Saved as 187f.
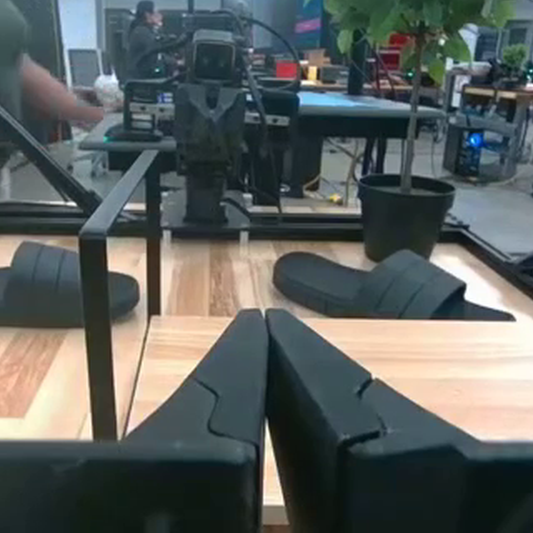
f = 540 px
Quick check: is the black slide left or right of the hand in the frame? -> right
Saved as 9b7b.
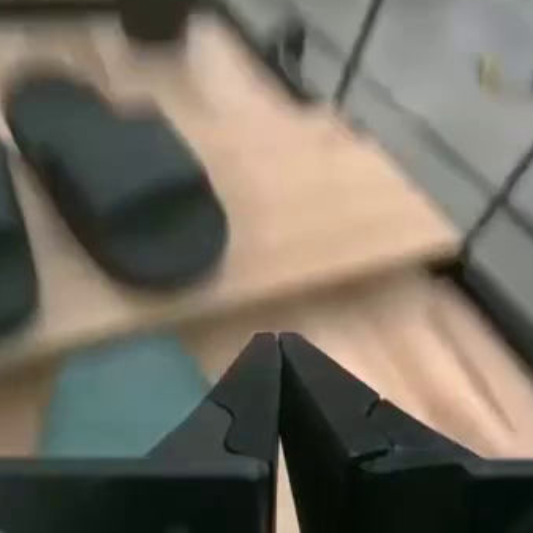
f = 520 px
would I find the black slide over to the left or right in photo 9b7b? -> left
